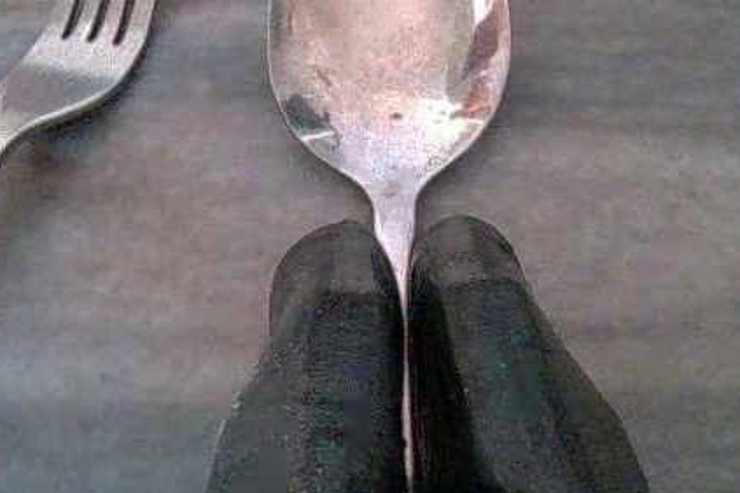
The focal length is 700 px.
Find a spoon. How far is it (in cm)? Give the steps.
Pixel: (387, 4)
Edges: (270, 21), (499, 97)
Size in the image = √((499 − 270)² + (97 − 21)²) = 241 px
True size ≈ 4.4 cm
Distance = focal length × true size ÷ size in the image = 700 × 4.4 ÷ 241 = 12.8 cm
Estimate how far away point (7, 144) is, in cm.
11.4
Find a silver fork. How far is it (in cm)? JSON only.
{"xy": [91, 41], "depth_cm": 12.8}
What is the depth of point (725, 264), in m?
0.096
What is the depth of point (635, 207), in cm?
10.2
